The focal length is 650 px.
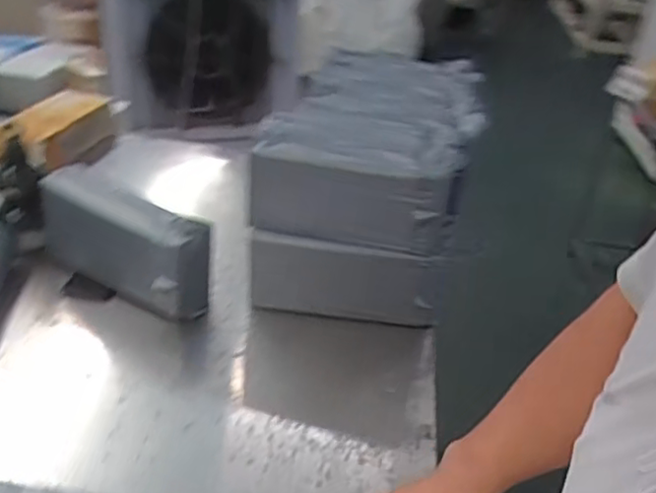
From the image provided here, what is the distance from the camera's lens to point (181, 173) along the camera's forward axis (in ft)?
5.793

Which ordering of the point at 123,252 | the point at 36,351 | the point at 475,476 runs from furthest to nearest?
the point at 123,252 > the point at 36,351 > the point at 475,476

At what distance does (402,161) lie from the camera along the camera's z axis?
0.974 metres

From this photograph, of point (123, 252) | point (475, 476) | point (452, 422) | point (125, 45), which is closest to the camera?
point (475, 476)

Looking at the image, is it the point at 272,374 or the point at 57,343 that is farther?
the point at 272,374

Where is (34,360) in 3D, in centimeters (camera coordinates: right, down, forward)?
(-41.7, 16.2, 92.3)

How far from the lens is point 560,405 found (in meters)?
0.542

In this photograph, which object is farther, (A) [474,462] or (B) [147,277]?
(B) [147,277]

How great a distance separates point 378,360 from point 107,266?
0.483 m

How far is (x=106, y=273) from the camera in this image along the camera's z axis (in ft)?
3.606

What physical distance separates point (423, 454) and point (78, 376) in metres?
0.483

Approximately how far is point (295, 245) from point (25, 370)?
1.401 ft

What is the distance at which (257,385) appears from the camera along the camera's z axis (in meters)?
1.102

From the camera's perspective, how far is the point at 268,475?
768 mm

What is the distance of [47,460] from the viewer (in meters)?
0.761

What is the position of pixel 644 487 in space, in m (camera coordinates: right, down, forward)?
(0.134, 0.102, 0.275)

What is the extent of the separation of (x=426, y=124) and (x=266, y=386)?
524mm

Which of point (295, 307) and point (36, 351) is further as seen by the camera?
point (295, 307)

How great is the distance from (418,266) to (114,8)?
181.5 cm

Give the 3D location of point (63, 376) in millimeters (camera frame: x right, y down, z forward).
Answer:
(-366, 179, 897)

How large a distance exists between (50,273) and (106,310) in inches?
6.67

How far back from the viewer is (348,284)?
104.3 centimetres

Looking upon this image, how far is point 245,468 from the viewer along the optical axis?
2.553 feet
